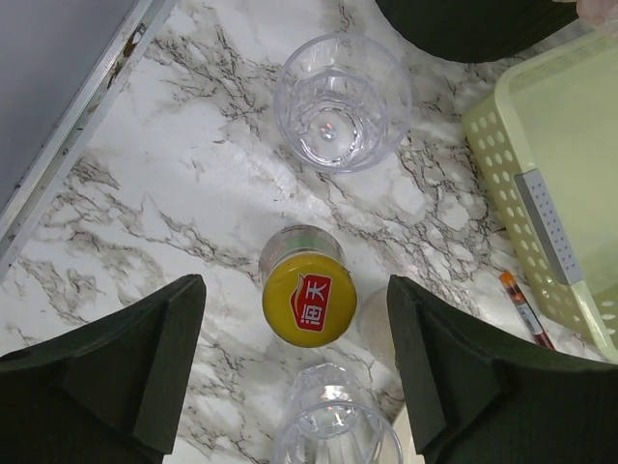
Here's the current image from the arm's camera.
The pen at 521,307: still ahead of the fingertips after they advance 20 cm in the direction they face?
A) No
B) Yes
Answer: A
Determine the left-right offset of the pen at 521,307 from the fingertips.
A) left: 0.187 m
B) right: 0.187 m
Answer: B
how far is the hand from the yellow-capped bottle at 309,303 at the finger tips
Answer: 0.022 m
